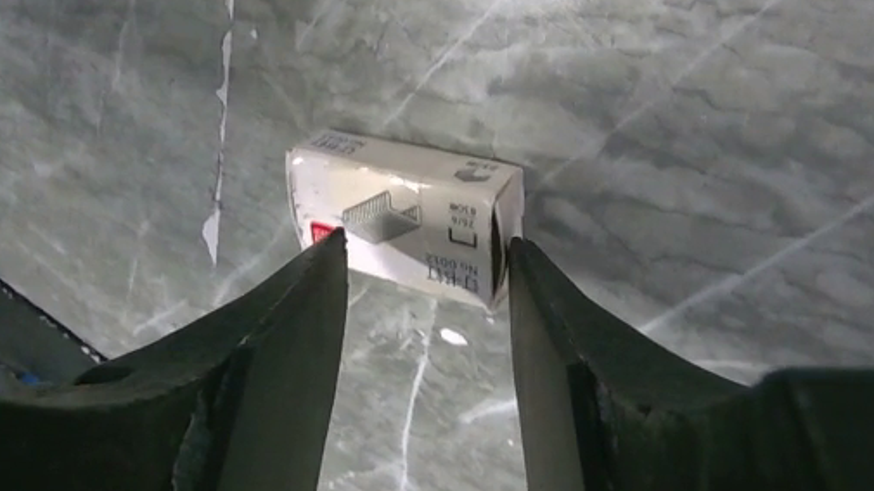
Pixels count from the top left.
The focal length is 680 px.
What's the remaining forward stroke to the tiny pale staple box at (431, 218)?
approximately 0.5 centimeters
